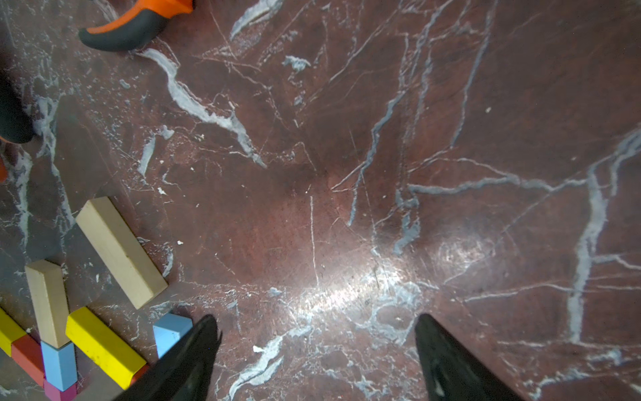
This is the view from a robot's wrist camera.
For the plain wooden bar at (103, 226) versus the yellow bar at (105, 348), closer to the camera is the plain wooden bar.
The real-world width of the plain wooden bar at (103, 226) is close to 3.2 cm.
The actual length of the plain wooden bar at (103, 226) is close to 9.1 cm.
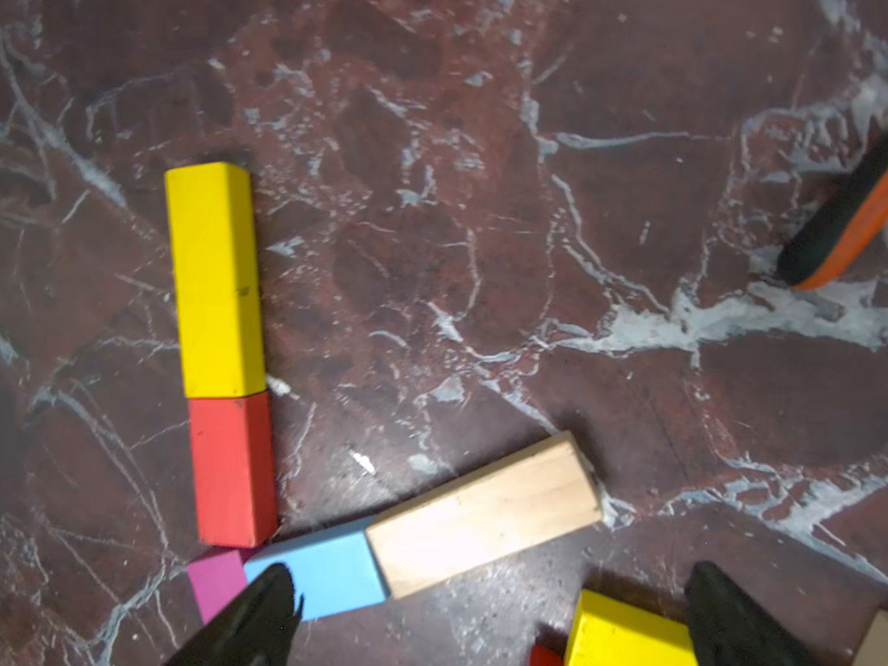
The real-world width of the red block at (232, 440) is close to 3.3 cm.
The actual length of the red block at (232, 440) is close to 6.0 cm.
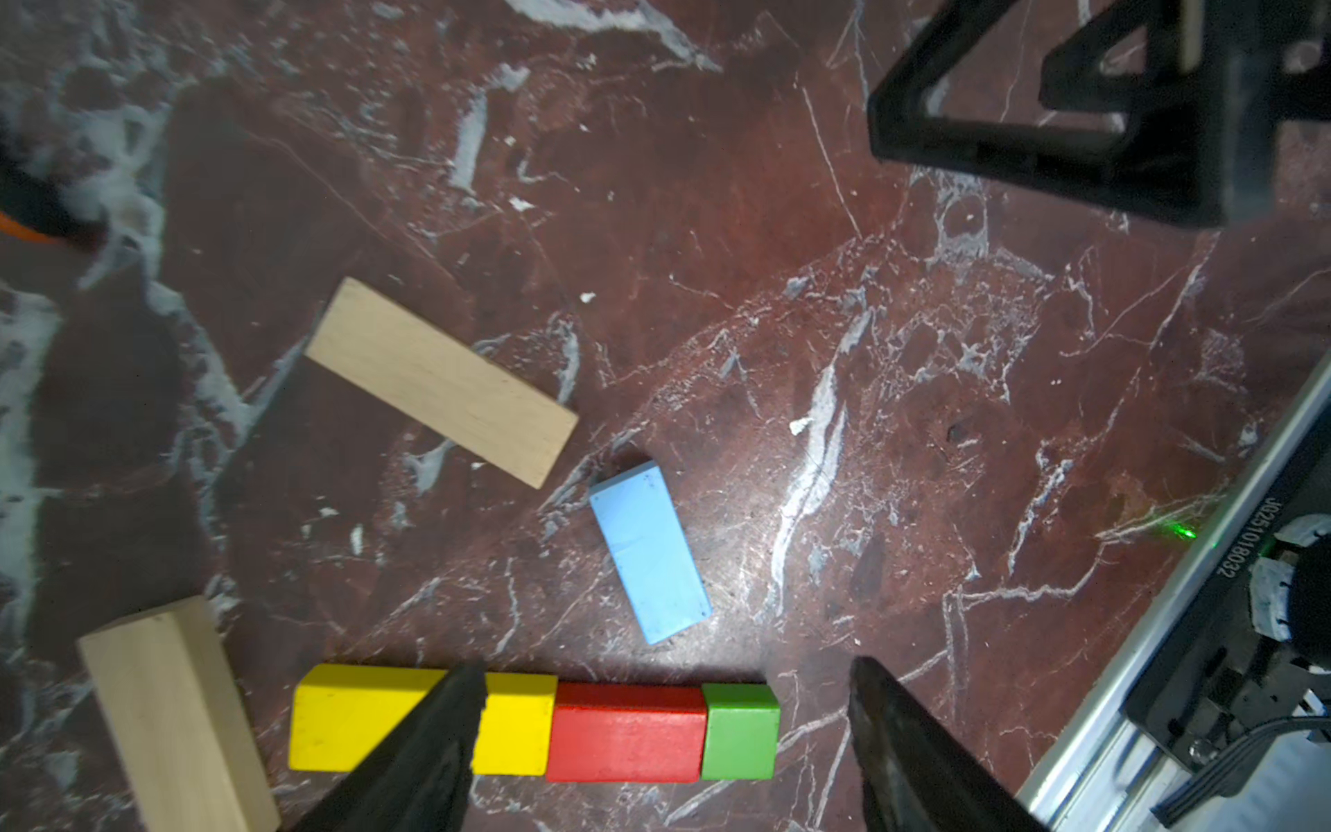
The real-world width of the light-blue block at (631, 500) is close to 2.8 cm.
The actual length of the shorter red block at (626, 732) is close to 6.0 cm.
